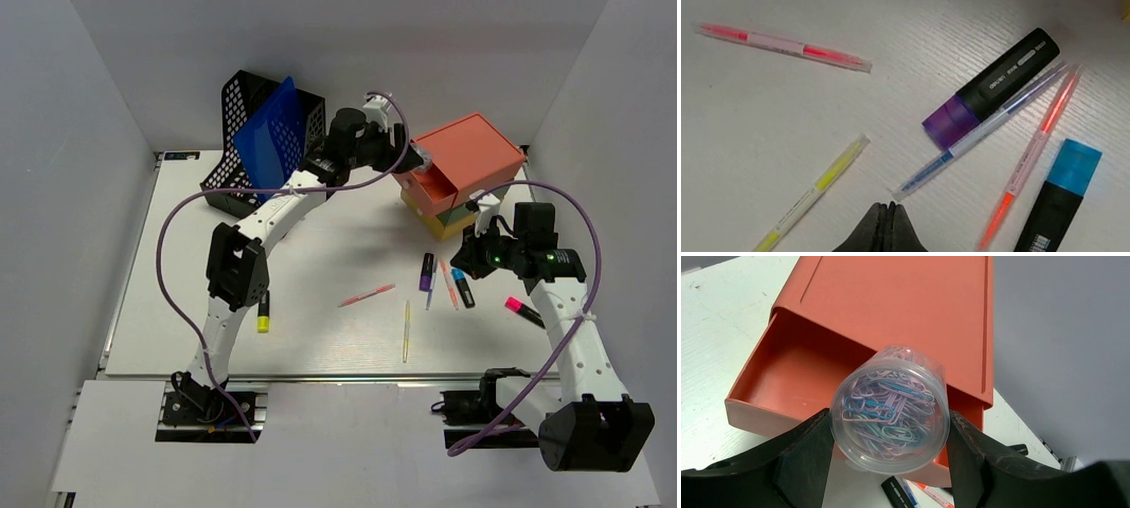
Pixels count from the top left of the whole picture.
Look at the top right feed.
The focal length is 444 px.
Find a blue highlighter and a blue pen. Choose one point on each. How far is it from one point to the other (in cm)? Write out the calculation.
Blue highlighter: pixel (1055, 213), depth ~ 29.6 cm
Blue pen: pixel (979, 130), depth ~ 31.2 cm
Offset in the image plane ~ 7.4 cm
Depth offset = 31.2 - 29.6 = 1.6 cm
Distance = sqrt(offset in the image plane**2 + depth offset**2) = sqrt(7.4**2 + 1.6**2) = 7.6 cm
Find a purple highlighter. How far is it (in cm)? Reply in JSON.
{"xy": [991, 88], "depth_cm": 30.3}
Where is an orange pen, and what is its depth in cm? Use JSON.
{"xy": [1030, 157], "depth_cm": 30.6}
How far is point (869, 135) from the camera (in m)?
0.334
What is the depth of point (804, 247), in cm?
34.4
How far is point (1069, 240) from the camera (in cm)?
30.7
